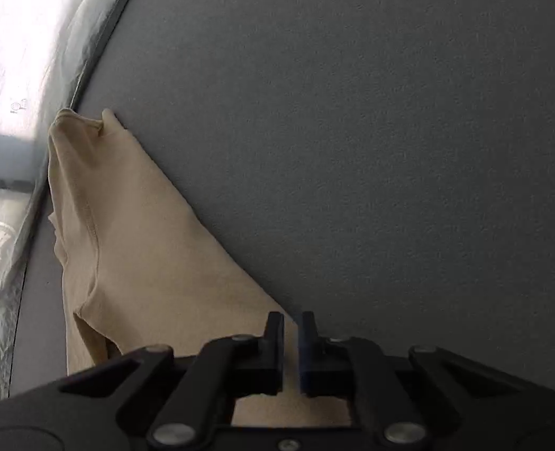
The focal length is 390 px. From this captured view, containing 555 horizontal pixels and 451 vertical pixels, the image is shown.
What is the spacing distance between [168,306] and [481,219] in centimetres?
14.6

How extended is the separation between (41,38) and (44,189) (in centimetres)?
18.6

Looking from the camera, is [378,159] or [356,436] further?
[378,159]

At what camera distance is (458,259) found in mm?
149

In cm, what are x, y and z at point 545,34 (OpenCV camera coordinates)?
(11.6, -8.4, 12.8)

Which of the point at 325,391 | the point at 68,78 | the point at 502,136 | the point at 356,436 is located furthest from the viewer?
the point at 68,78

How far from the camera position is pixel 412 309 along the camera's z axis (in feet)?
0.52

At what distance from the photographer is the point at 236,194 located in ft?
0.75

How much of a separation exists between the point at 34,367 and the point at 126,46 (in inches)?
16.59

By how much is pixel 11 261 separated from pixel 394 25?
1.726 ft

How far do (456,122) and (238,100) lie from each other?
135 millimetres

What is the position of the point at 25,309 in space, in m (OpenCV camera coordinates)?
(-0.358, 0.118, 0.468)

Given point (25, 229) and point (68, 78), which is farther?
point (25, 229)

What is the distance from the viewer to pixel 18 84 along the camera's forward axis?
354mm

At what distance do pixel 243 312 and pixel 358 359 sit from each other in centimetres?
8.9

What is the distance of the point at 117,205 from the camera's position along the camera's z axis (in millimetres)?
259

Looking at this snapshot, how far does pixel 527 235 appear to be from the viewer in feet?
0.43

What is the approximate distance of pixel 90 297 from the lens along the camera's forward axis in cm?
21.6

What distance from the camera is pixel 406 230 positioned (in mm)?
164

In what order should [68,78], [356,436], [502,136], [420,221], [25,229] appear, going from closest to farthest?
[356,436], [502,136], [420,221], [68,78], [25,229]

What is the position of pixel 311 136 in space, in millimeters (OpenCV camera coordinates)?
(18, -46, 200)

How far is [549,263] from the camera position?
12.5 cm

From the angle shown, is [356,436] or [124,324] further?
[124,324]
